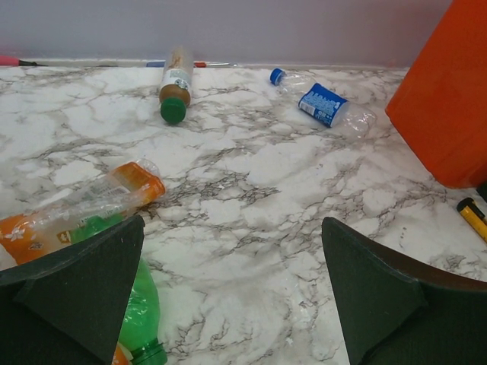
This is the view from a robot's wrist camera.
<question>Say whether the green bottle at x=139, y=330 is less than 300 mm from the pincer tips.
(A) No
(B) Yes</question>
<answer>(B) Yes</answer>
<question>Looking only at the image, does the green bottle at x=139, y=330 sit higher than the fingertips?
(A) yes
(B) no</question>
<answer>(B) no</answer>
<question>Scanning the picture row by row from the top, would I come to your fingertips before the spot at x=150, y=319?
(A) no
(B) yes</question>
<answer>(B) yes</answer>
